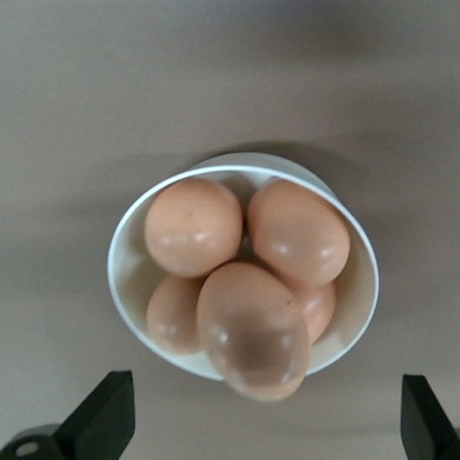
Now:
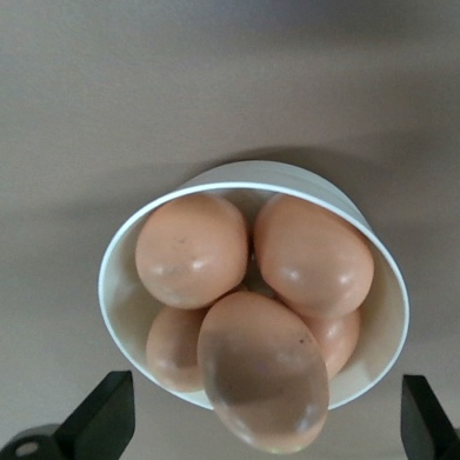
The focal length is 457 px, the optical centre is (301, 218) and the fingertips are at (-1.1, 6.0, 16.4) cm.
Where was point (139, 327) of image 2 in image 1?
[140, 298]
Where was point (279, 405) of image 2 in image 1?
[267, 357]
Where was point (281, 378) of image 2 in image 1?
[269, 335]
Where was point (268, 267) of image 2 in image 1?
[260, 241]
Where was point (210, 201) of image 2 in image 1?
[210, 185]
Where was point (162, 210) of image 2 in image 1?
[170, 189]
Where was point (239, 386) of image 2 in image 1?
[234, 342]
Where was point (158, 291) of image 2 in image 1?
[164, 260]
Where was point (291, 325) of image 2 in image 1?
[279, 290]
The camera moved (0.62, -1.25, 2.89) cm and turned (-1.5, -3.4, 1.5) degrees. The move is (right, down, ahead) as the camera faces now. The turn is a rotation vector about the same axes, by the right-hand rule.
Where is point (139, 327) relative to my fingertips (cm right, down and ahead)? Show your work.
In image 1: (140, 298)
Lens distortion: small
Without the rotation = (140, 298) rotated by (1.5, 3.4, -1.5) degrees = (172, 288)
Shift in y = 288 - 327 = -39 px
Pixels from centre = 288 - 218 = 70 px
Depth = (focal length × move down - pixels from centre × move ahead) / shift = (457 × (-1.25) - 70 × 2.89) / (-39) = (-571.25 - 202.3) / (-39) = -773.55 / (-39) = 19.8 cm
Right of the camera = (x - centre x) × depth / focal length = (139 - 301) × 19.8 / 457 = -7.0 cm
Down from the camera = (y - centre y) × depth / focal length = (327 - 218) × 19.8 / 457 = 4.7 cm
From the fingertips = (right, down, depth) - fingertips = (-7.0, 4.7, 19.8) - (-1.1, 6.0, 16.4) = (-5.9, -1.3, 3.4) cm
Between the fingers? no
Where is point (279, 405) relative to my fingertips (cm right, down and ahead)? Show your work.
In image 1: (267, 357)
Lens distortion: small
Without the rotation = (267, 357) rotated by (1.5, 3.4, -1.5) degrees = (298, 344)
Shift in y = 344 - 405 = -61 px
Pixels from centre = 344 - 218 = 126 px
Depth = (focal length × move down - pixels from centre × move ahead) / shift = (457 × (-1.25) - 126 × 2.89) / (-61) = (-571.25 - 364.14) / (-61) = -935.39 / (-61) = 15.3 cm
Right of the camera = (x - centre x) × depth / focal length = (279 - 301) × 15.3 / 457 = -0.7 cm
Down from the camera = (y - centre y) × depth / focal length = (405 - 218) × 15.3 / 457 = 6.3 cm
From the fingertips = (right, down, depth) - fingertips = (-0.7, 6.3, 15.3) - (-1.1, 6.0, 16.4) = (0.4, 0.3, -1.1) cm
Between the fingers? yes
